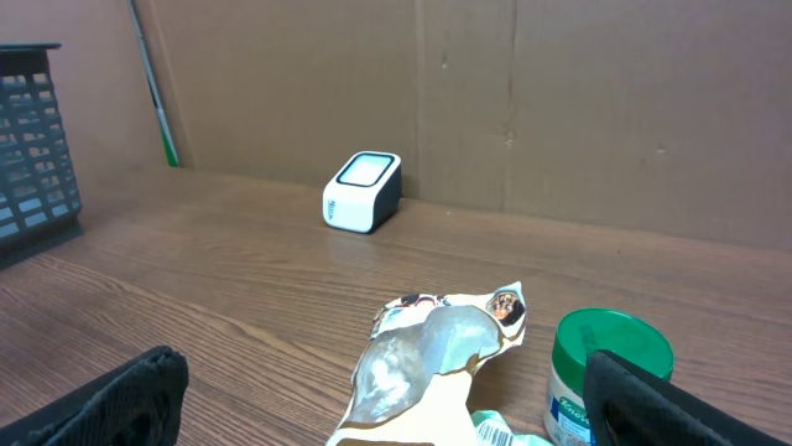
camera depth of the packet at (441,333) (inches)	11.6
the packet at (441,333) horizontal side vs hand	right
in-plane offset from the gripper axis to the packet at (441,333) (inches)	right by 1.4, down by 5.0
